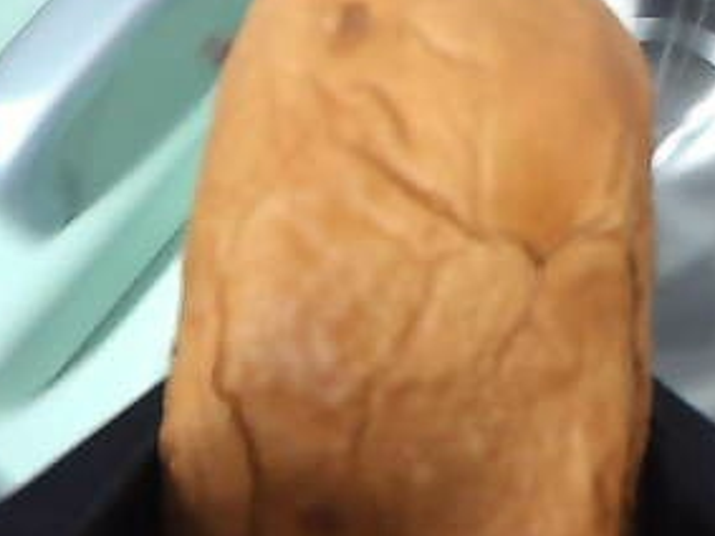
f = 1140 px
If you measured straight from the spot at pixel x=46, y=486 to the potato at x=415, y=342 with a ruler, what would you get in cm?
around 3.3cm

Please tell me the depth of the potato at x=415, y=342 as seen from the camera. In cm, please.
around 9.8cm

Tell me whether the spot at pixel x=82, y=289 is closer to the camera than the spot at pixel x=433, y=206. Reply YES or NO.
NO

What is the depth value of the spot at pixel x=456, y=491 in cm?
around 9.8cm

Less than 20cm from the camera: is that where the spot at pixel x=46, y=486 is? Reply YES or NO.
YES

how far away is the spot at pixel x=433, y=206 from the spot at pixel x=635, y=84
In cm, please.
around 2.6cm

Next, the distance between the spot at pixel x=456, y=491 and the spot at pixel x=516, y=446. In cm, please.
around 0.6cm

How far back from the lens is the spot at pixel x=415, y=511 in cm?
around 9.8cm

